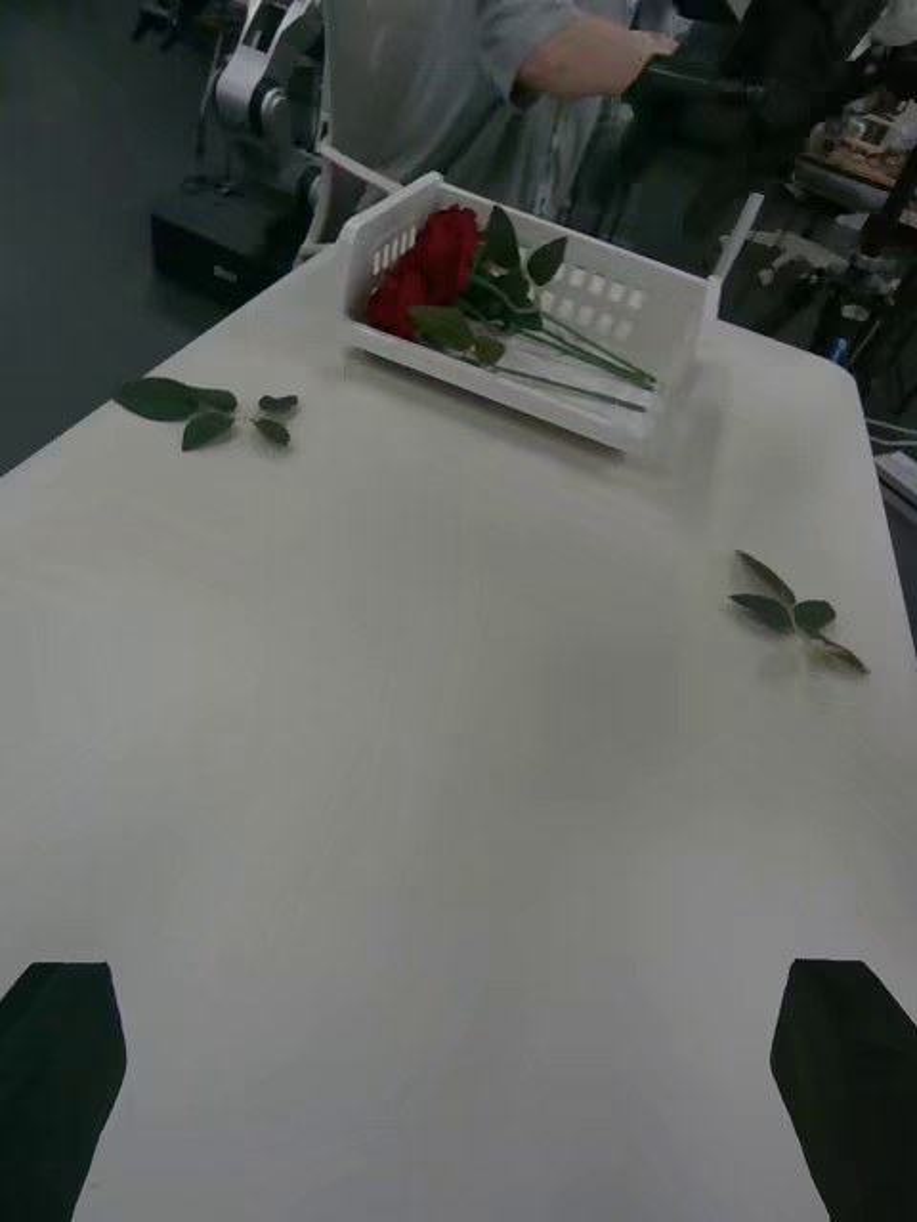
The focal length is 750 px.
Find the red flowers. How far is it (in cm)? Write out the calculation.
Pixel: (430, 273)
Edges: (404, 254), (460, 297)
Apparent size = √((460 - 404)² + (297 - 254)²) = 71 px
Actual size ≈ 7.2 cm
Depth = focal length × actual size / apparent size = 750 × 7.2 / 71 = 76.1 cm
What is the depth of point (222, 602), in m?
0.51
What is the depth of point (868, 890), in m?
0.47
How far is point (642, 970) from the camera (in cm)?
40.1
